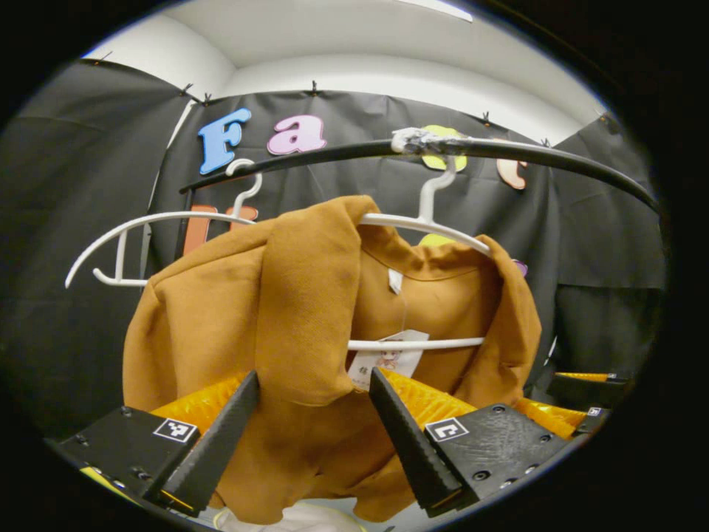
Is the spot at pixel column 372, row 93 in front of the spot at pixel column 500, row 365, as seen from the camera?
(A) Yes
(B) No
(B)
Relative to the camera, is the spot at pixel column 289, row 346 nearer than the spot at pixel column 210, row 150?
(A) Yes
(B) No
(A)
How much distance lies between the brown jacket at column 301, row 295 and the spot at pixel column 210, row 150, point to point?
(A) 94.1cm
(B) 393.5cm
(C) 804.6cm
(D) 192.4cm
(A)
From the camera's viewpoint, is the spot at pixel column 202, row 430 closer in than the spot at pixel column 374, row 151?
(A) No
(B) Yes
(B)
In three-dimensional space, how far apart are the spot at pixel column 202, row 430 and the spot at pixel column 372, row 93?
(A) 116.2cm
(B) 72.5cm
(A)
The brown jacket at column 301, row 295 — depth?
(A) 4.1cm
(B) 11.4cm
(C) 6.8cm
(B)
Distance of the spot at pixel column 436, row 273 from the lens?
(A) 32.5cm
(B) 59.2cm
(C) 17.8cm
(C)
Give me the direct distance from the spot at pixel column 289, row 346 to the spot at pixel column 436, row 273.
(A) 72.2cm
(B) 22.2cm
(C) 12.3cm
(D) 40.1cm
(C)
